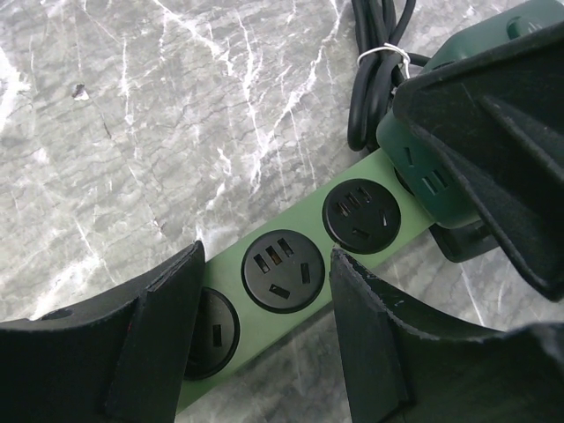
The gripper must shift which way to line up with the green power strip at (303, 211), left or right? Reply in plain English. -> Looks like right.
how far forward must the claw go to be level with the green power strip at (303, 211)
Reply in plain English. -> Around 2.1 cm to go.
